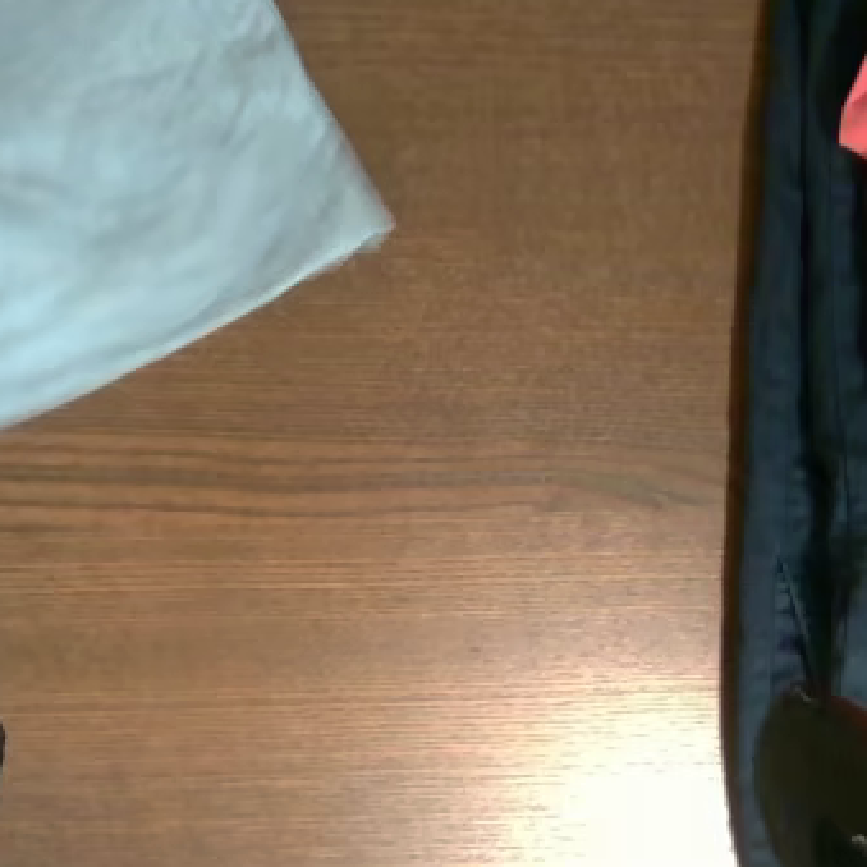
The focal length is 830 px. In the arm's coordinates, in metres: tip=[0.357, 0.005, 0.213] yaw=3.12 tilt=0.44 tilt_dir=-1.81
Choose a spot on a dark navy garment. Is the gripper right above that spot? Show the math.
Dark navy garment: at (822, 505)
Where the gripper would land: (315, 511)
Gap right in the picture ≈ 0.196 m
Gap up in the picture ≈ 0.004 m
Picture right, in the arm's axes = (cos(yaw), sin(yaw)) = (cos(3.12), sin(3.12)) = (-1.000, 0.022)
Picture up, in the arm's axes = (-sin(yaw), cos(yaw)) = (-0.022, -1.000)
Move = gap right · picture right + gap up · picture up = 0.196 · (-1.000, 0.022) + 0.004 · (-0.022, -1.000) = (-0.196, 0.000) m
Target = tip + move = (0.357, 0.005) + (-0.196, 0.000) = (0.161, 0.005) m
Distance to move = √((-0.196)² + 0.000²) = 0.196 m
Lined up (within 0.02 m)? 0.196 ≥ 0.02, so no
